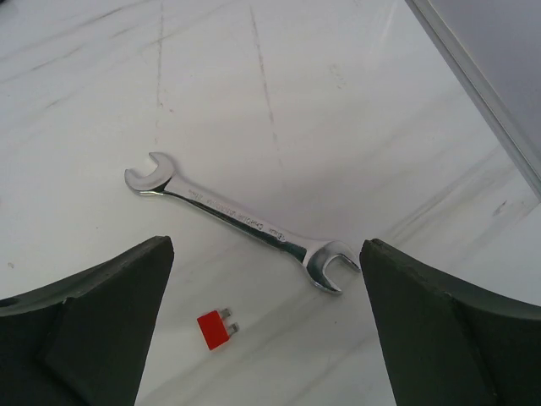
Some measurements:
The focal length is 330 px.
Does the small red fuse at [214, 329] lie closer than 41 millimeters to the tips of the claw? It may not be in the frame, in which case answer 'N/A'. no
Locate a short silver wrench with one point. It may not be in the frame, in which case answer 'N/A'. [241, 222]
